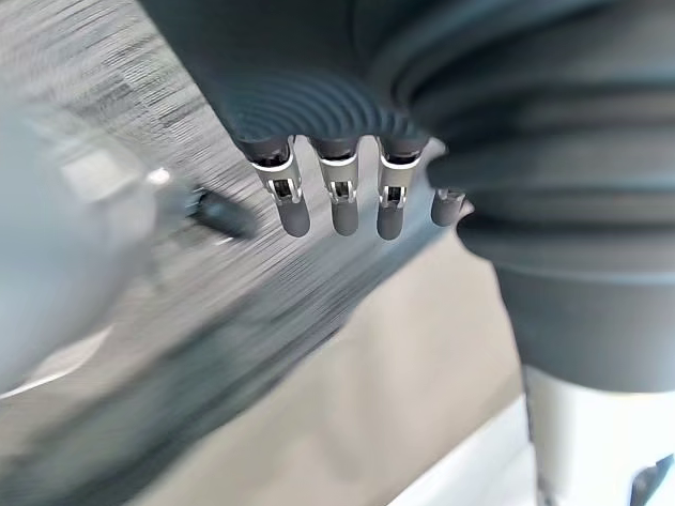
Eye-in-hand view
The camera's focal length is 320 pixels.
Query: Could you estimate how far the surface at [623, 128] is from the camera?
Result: Maybe 0.052 metres.
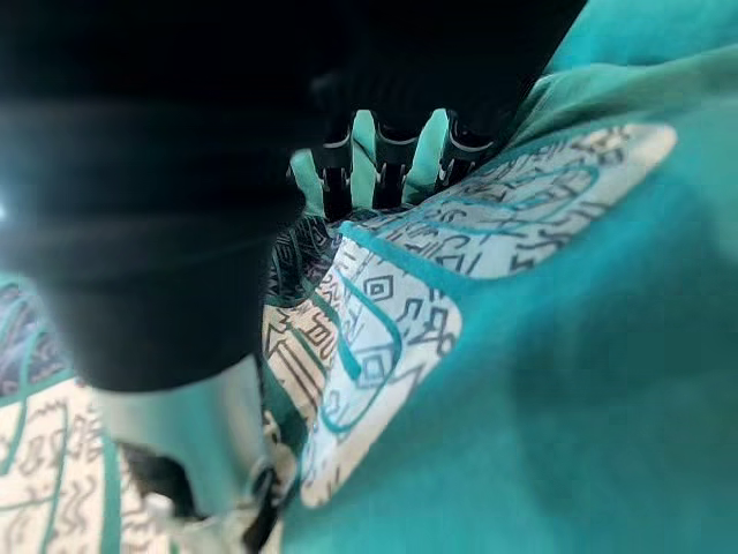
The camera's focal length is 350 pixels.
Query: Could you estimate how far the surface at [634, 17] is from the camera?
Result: Maybe 0.100 metres.
